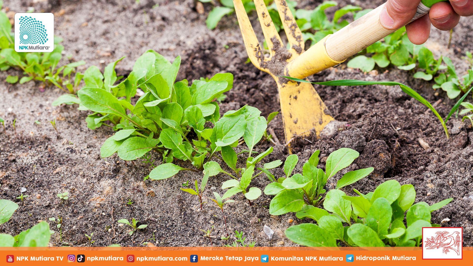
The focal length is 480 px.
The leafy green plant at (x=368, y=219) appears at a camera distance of 43.3 cm.
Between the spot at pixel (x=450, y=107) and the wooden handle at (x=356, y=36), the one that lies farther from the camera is the spot at pixel (x=450, y=107).
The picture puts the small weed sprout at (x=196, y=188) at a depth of 48.3 cm.
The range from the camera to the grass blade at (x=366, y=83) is 50.6 cm.
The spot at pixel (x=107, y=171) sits 54.9 cm from the camera.
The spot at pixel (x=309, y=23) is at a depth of 74.4 cm.
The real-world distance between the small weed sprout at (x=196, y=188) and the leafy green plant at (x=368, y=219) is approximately 16.8 cm.
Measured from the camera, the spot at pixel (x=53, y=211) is 50.8 cm away.
